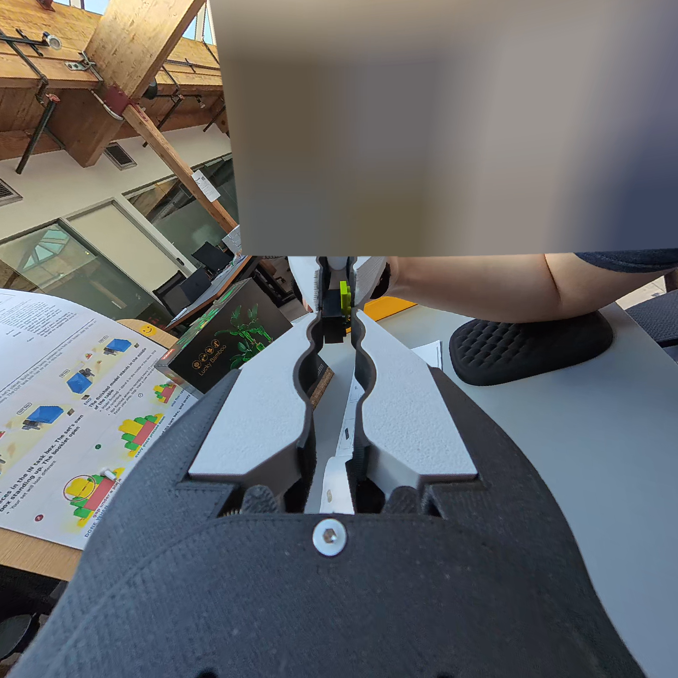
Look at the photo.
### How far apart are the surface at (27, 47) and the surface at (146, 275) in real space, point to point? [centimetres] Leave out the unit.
258.0

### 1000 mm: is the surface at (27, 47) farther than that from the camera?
Yes.

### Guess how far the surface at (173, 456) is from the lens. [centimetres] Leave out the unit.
6.8

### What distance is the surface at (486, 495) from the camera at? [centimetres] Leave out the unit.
6.0

